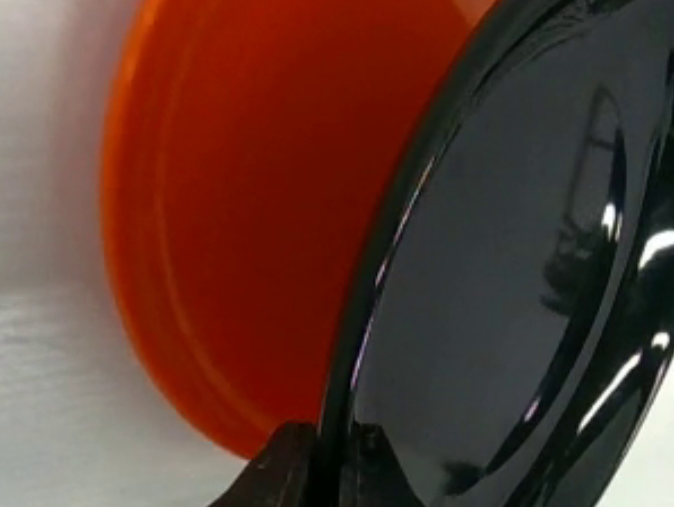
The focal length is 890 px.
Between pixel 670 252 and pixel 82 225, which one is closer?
pixel 82 225

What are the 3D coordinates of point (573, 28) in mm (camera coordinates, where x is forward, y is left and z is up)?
(172, -45, 43)

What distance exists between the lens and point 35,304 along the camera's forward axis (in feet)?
0.566

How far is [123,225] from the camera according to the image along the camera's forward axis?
0.537ft

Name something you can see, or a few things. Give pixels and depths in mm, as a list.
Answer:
- orange-red plate [268, 130]: 183 mm
- black plate [562, 243]: 201 mm

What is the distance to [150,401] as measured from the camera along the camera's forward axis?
0.194 meters

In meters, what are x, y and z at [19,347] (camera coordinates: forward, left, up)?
(0.173, 0.062, -0.019)

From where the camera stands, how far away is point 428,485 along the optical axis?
0.192 m

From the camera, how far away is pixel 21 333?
0.172 meters

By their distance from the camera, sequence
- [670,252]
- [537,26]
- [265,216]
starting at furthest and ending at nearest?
[670,252] > [265,216] > [537,26]

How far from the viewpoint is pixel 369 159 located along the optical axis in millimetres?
202

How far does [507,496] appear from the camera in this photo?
20.8 centimetres

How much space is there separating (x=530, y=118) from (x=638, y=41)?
0.108 feet

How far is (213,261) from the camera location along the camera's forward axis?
0.602 ft

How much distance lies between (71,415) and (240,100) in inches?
2.90

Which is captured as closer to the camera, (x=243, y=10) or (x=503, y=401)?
(x=243, y=10)

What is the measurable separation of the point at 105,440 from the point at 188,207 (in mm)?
56
